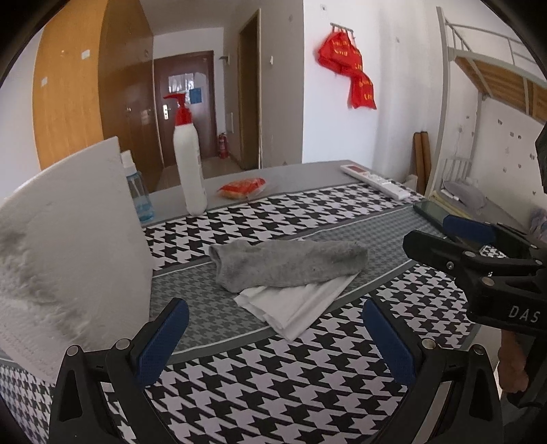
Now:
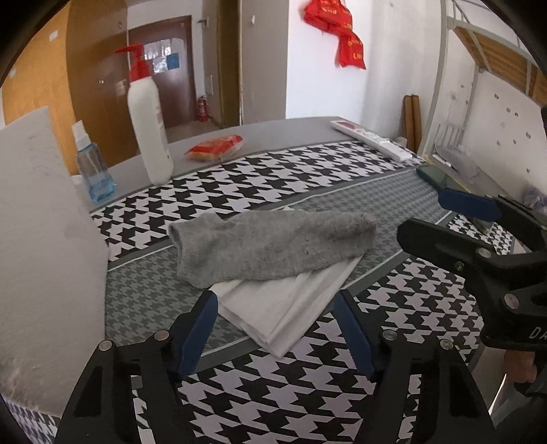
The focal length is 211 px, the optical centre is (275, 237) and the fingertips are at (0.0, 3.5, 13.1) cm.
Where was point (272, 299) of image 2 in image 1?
[287, 300]
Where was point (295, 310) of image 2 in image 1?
[303, 309]
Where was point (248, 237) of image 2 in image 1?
[271, 258]
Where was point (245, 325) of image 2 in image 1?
[268, 317]
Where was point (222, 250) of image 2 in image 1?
[251, 266]
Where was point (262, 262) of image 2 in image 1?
[280, 275]
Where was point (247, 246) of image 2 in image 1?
[270, 264]
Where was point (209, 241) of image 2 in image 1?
[241, 260]
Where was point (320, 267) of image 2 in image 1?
[323, 280]
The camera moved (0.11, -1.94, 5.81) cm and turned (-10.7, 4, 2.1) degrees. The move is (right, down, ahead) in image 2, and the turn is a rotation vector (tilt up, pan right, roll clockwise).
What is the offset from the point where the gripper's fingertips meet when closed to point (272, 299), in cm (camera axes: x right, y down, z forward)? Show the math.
Match in image 1: (287, 300)
Lens distortion: small
Corrected for the turn = (287, 300) rotated by (10.7, -4, -2.1) degrees = (274, 259)
Disparity in y = 259 - 299 = -40 px
Pixels from centre = 259 - 237 = 22 px
Depth = (focal length * move down - pixels from centre * move ahead) / disparity = (211 * (-1.94) - 22 * 5.81) / (-40) = (-409.34 - 127.82) / (-40) = -537.16 / (-40) = 13.4 cm
Right of the camera = (x - centre x) * depth / focal length = (272 - 275) * 13.4 / 211 = -0.2 cm
Down from the camera = (y - centre y) * depth / focal length = (299 - 237) * 13.4 / 211 = 3.9 cm
From the fingertips = (right, down, depth) - fingertips = (-0.2, 3.9, 13.4) - (0.0, 3.5, 13.1) = (-0.2, 0.4, 0.3) cm
Would the fingertips close on that exact spot? yes
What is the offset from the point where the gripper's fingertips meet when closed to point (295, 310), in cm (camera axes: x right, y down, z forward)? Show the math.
Match in image 1: (303, 309)
Lens distortion: small
Corrected for the turn = (303, 309) rotated by (10.7, -4, -2.1) degrees = (289, 266)
Disparity in y = 266 - 310 = -44 px
Pixels from centre = 266 - 237 = 29 px
Depth = (focal length * move down - pixels from centre * move ahead) / disparity = (211 * (-1.94) - 29 * 5.81) / (-44) = (-409.34 - 168.49) / (-44) = -577.83 / (-44) = 13.1 cm
Right of the camera ≈ 1.3 cm
Down from the camera ≈ 4.7 cm
From the fingertips = (right, down, depth) - fingertips = (1.3, 4.7, 13.1) - (0.0, 3.5, 13.1) = (1.3, 1.2, 0.0) cm
Would the fingertips close on that exact spot? maybe
